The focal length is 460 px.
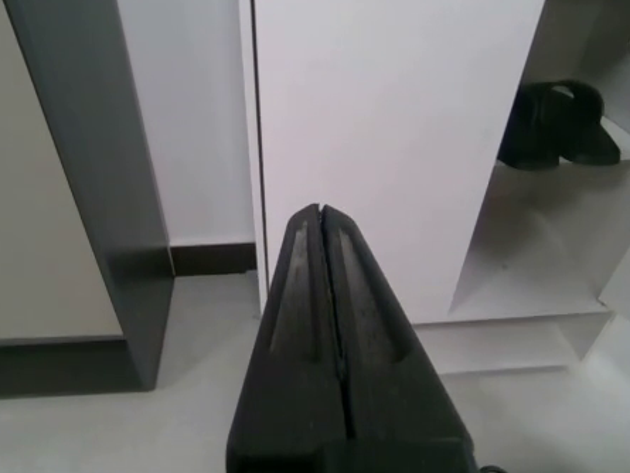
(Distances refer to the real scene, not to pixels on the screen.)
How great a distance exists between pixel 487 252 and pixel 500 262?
2.4cm

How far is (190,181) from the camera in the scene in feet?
2.475

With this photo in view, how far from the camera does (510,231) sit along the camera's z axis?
0.760 metres

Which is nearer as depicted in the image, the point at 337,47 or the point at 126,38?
the point at 337,47

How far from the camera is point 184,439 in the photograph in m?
0.635

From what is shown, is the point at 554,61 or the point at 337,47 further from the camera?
the point at 554,61

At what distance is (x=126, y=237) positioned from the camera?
59.4 cm

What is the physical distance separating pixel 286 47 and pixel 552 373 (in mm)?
637

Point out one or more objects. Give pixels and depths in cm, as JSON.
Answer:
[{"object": "black slippers", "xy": [561, 122], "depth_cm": 59.5}]

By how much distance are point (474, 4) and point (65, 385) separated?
0.695m

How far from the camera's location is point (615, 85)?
0.631 m

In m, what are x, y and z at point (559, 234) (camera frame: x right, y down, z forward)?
(0.378, -0.003, 0.754)

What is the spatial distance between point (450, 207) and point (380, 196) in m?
0.081

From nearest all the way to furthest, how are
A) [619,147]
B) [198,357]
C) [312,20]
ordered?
1. [312,20]
2. [619,147]
3. [198,357]

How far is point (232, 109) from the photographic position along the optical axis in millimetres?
687

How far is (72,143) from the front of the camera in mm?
437

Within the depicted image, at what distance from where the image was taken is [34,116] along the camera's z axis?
1.303ft

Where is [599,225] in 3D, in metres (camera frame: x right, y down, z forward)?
(0.389, -0.014, 0.670)
